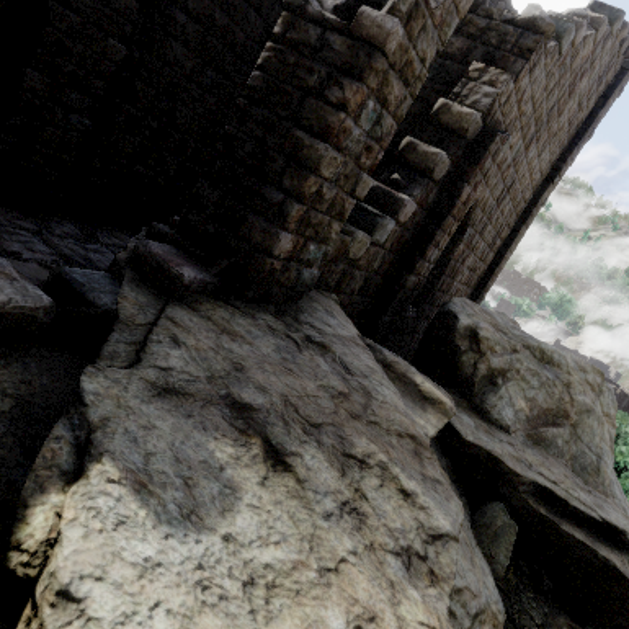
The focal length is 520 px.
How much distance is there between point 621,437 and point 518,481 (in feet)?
89.5

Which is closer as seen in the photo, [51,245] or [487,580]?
[487,580]

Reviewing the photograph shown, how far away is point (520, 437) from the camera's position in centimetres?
1030

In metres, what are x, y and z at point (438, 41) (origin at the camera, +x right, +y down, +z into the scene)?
(1.40, -3.10, 5.95)

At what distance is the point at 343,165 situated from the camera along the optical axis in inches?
228

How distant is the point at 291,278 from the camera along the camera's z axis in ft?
20.6

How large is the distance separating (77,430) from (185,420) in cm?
69

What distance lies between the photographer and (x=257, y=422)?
378cm

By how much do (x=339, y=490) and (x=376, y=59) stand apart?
406 cm

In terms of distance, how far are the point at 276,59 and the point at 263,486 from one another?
4469 mm

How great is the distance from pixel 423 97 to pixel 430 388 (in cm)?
642

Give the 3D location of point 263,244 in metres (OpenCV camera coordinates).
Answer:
(-0.55, -0.76, 5.57)

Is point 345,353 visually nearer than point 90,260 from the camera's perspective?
Yes

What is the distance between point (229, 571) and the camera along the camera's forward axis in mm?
2546

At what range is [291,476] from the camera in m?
3.50

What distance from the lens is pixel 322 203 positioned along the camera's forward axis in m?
5.87

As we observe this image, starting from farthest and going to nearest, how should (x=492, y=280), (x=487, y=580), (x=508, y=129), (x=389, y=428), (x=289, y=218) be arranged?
1. (x=492, y=280)
2. (x=508, y=129)
3. (x=487, y=580)
4. (x=289, y=218)
5. (x=389, y=428)

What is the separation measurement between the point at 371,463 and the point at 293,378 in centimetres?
100

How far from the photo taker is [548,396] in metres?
11.7

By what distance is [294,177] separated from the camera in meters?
5.46

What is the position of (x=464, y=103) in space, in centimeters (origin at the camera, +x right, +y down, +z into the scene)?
(274, -386, 963)

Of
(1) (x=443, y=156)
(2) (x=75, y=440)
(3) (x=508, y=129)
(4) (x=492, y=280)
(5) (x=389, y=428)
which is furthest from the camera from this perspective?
(4) (x=492, y=280)
